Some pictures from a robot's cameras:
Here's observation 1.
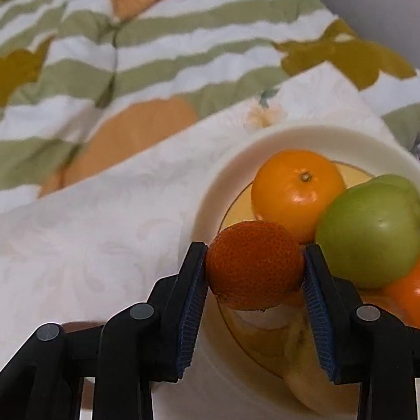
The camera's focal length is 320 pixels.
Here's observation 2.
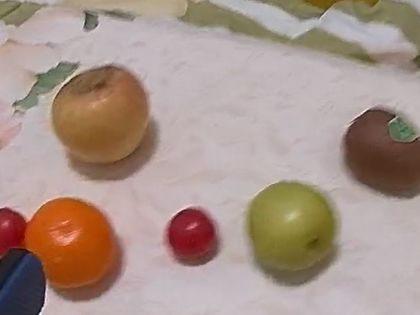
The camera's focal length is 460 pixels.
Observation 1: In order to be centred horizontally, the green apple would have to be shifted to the left.
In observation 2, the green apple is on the right.
